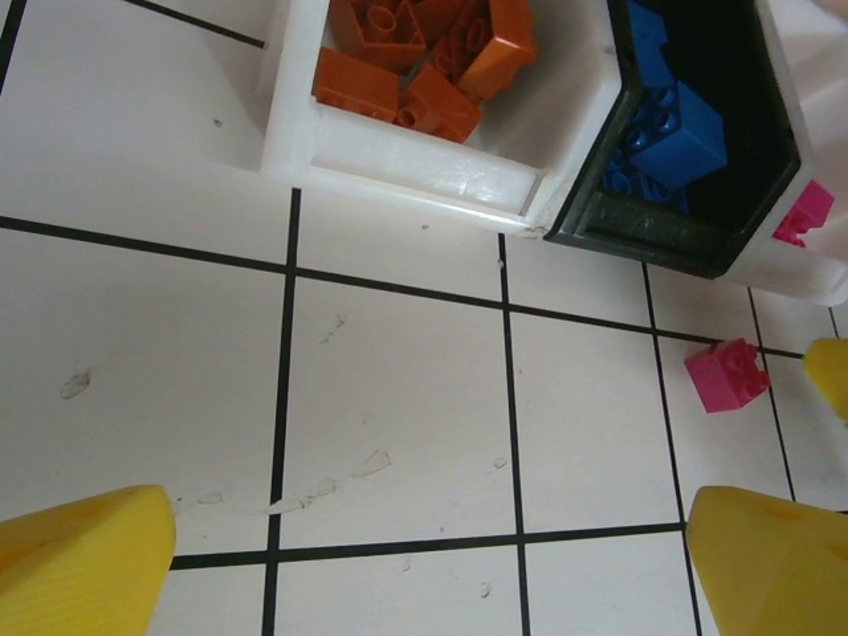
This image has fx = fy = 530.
The width across the pink lego at pixel 729,380 works out to 35mm.
The blue brick at pixel 676,135 lies at roughly 250mm from the camera.
